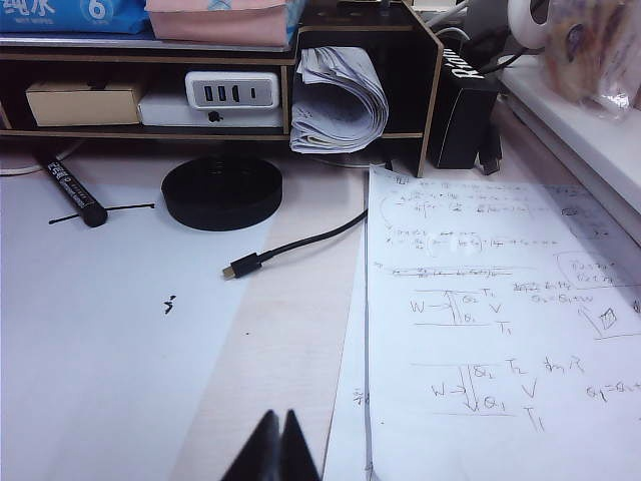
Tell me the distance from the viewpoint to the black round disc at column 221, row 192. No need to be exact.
The black round disc at column 221, row 192 sits about 392 millimeters away.

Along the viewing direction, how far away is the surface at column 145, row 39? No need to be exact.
The surface at column 145, row 39 sits about 364 millimeters away.

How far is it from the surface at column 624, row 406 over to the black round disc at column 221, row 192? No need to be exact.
Looks like 317 millimeters.

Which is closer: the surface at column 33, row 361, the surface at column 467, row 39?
The surface at column 33, row 361, by the look of it.

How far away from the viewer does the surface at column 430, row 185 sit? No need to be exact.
It's about 429 millimeters away.

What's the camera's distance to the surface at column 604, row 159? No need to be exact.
Estimated at 363 millimeters.

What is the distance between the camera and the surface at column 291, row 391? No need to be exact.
Approximately 244 millimeters.

